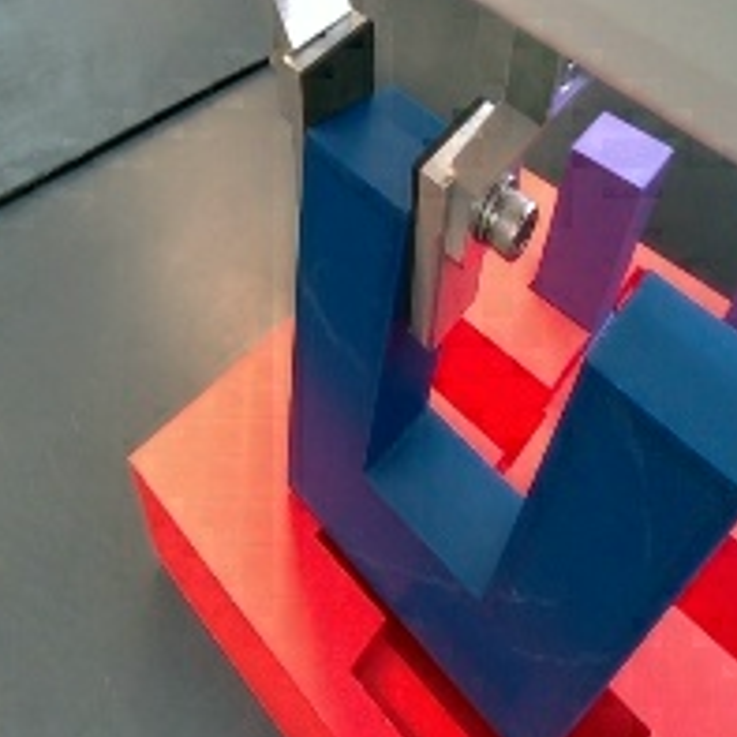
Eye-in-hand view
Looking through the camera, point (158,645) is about 22.2 centimeters away.
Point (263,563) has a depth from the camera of 18.5 centimeters.
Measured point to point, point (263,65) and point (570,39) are 43.3 centimeters apart.
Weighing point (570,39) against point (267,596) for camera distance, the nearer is point (570,39).
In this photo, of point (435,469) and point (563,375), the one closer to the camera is point (435,469).
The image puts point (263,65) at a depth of 46.5 centimeters.
